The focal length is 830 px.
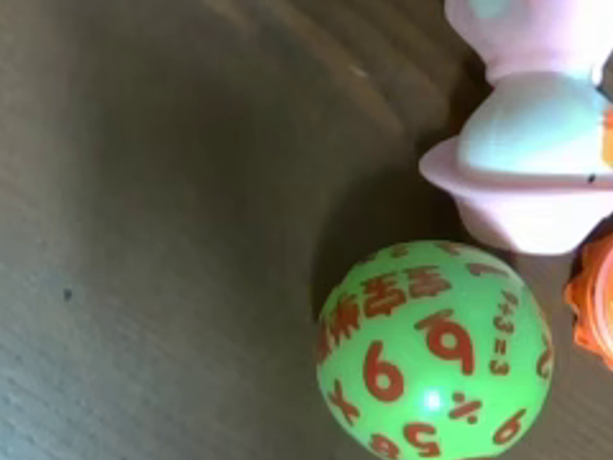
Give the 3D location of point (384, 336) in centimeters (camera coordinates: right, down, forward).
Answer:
(1.9, 2.8, 22.0)

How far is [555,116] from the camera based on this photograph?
251 mm

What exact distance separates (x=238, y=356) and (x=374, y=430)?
59 mm

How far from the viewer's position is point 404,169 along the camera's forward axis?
0.936ft

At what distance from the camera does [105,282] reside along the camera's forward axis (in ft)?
0.842

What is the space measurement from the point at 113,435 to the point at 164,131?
98mm

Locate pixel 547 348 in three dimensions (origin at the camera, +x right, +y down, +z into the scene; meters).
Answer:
(0.064, 0.032, 0.234)

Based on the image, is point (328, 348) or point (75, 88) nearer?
point (328, 348)

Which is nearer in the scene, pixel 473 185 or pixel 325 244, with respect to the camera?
pixel 473 185

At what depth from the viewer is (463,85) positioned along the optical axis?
29.2 cm

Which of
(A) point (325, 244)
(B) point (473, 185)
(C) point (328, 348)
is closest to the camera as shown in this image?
(C) point (328, 348)

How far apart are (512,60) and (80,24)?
13.2cm

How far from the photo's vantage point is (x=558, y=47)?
25.4cm

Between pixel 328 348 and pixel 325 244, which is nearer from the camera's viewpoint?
pixel 328 348

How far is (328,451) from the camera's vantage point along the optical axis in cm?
27.3

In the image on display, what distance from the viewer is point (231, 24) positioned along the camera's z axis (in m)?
0.272

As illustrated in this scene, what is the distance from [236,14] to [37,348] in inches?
4.93

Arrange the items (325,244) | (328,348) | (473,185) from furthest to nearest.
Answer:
(325,244), (473,185), (328,348)

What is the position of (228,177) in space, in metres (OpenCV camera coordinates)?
(-0.026, -0.017, 0.269)

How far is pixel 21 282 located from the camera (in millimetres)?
250

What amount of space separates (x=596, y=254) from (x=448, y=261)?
79 mm

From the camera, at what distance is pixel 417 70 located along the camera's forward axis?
0.288 meters

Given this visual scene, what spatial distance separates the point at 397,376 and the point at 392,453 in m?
0.026
